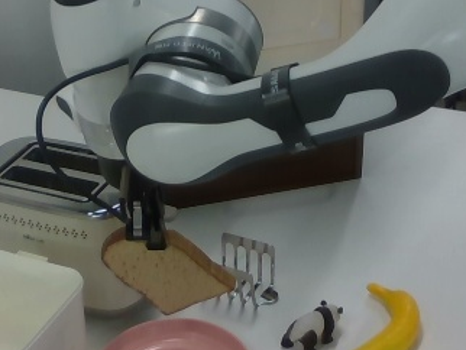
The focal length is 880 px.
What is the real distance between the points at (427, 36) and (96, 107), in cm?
30.6
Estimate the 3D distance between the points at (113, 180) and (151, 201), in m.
0.055
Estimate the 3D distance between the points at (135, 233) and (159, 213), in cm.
4.9
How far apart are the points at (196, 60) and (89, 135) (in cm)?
17.5
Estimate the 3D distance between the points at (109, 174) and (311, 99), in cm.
29.2
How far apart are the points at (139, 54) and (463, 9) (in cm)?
27.2
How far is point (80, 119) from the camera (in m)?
0.817
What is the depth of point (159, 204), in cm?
92.2
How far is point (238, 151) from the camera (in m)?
0.670
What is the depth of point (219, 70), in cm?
69.0
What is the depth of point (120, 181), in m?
0.866
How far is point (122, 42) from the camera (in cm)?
73.4
